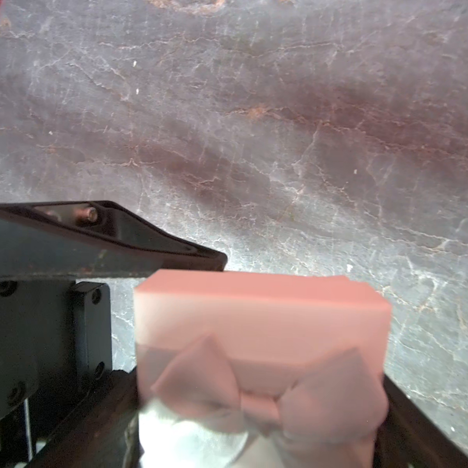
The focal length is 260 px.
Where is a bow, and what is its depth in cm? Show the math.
Pixel: (348, 402)
Endpoints: (152, 391), (386, 413)
Span in the image = sqrt((386 - 152)^2 + (413 - 391)^2) = 235 px
True span ≈ 6.5 cm
Depth = focal length * true span / span in the image = 260 * 6.5 / 235 = 7.2 cm
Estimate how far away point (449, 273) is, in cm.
21.4
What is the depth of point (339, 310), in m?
0.072
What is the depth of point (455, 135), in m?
0.210
